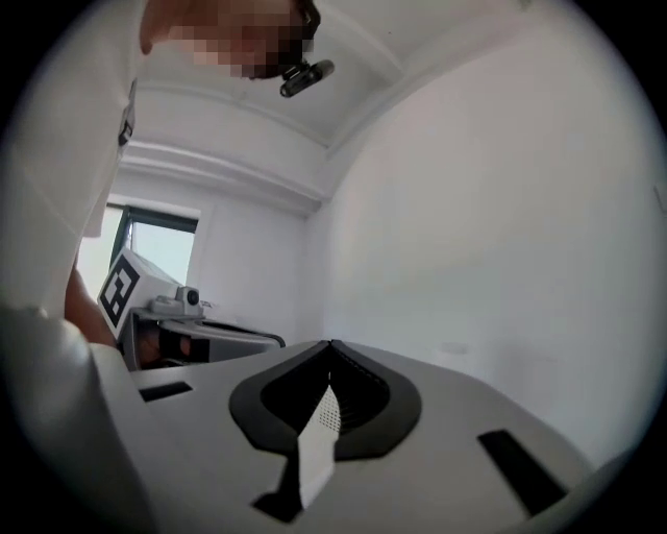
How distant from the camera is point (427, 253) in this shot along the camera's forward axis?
1.983 feet

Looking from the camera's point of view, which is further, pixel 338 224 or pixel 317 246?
pixel 317 246

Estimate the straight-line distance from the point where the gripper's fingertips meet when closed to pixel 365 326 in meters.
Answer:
0.792

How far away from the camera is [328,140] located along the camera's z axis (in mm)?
1787

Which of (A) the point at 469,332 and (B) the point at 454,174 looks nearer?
(A) the point at 469,332

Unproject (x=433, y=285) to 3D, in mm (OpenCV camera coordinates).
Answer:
(394, 79, 570)

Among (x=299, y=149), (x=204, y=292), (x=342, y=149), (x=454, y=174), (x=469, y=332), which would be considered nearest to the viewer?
(x=469, y=332)

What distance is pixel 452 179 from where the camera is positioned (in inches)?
20.64

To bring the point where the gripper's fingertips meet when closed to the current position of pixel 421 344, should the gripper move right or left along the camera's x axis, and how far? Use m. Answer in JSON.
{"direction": "right", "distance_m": 0.365}

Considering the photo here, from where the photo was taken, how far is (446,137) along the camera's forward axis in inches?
20.96

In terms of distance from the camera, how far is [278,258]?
1.495 metres

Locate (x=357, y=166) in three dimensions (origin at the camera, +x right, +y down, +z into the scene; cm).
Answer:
(17.5, -74.7, 106.4)

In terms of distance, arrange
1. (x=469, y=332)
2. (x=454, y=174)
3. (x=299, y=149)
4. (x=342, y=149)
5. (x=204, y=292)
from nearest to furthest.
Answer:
(x=469, y=332)
(x=454, y=174)
(x=204, y=292)
(x=342, y=149)
(x=299, y=149)

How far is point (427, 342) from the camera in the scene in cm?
54.3

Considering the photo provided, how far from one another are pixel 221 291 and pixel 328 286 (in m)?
0.943

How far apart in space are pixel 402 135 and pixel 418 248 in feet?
2.373

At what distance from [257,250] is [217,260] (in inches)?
14.71

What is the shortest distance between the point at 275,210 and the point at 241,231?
0.404 metres

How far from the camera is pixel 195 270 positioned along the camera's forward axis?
107.6 centimetres

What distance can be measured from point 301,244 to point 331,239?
0.542 m

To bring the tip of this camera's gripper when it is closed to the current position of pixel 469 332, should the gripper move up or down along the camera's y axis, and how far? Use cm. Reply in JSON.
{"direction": "down", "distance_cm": 17.9}

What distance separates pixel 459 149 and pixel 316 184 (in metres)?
1.430

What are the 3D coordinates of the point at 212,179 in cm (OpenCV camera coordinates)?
(-101.0, -70.7, 101.0)

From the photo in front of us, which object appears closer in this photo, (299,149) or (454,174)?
(454,174)

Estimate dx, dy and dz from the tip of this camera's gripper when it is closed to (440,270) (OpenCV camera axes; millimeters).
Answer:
(423, -33, 447)

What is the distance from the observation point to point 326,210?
134.2 centimetres

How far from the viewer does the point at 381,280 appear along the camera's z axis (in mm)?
781
